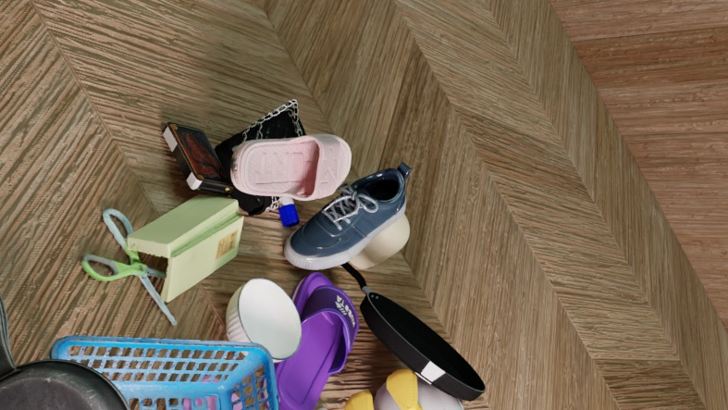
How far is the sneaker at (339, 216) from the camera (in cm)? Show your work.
Opposite edges: (295, 267), (408, 166)
Physical span across the view ≈ 23.3 cm
Span in pixels = sqrt((408 - 295)^2 + (267 - 166)^2) = 152 px
Focal length ≈ 850 px
Depth = focal length * physical span / span in pixels = 850 * 23.3 / 152 = 130.3 cm
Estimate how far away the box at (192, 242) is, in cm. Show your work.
Opposite edges: (147, 255), (232, 198)
Physical span across the view ≈ 13.6 cm
Span in pixels = sqrt((232 - 147)^2 + (255 - 198)^2) = 102 px
Depth = focal length * physical span / span in pixels = 850 * 13.6 / 102 = 113.3 cm
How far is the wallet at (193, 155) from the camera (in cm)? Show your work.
Opposite edges: (166, 123), (230, 195)
Physical span across the view ≈ 13.5 cm
Span in pixels = sqrt((230 - 166)^2 + (195 - 123)^2) = 96 px
Depth = focal length * physical span / span in pixels = 850 * 13.5 / 96 = 119.5 cm
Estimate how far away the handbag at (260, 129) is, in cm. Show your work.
Opposite edges: (225, 178), (304, 129)
Physical span across the view ≈ 13.8 cm
Span in pixels = sqrt((304 - 225)^2 + (178 - 129)^2) = 93 px
Depth = focal length * physical span / span in pixels = 850 * 13.8 / 93 = 126.1 cm
